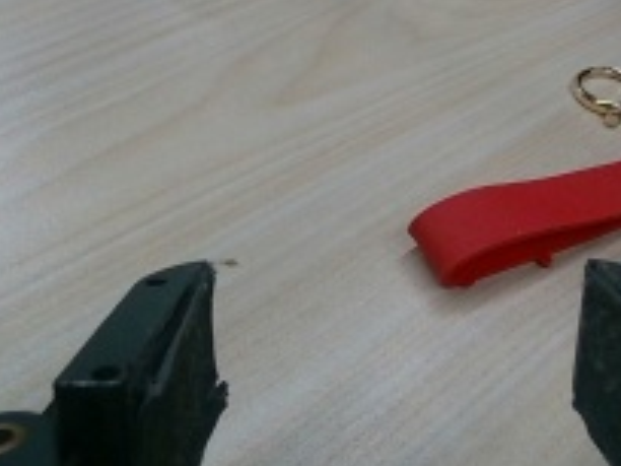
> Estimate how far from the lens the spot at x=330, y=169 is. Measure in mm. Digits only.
177
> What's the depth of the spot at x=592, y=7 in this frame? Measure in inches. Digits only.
9.4
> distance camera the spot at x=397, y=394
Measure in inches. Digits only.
5.3
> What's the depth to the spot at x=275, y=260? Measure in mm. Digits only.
157
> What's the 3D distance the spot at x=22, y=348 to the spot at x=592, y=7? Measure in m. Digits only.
0.218
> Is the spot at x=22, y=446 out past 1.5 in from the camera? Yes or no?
yes
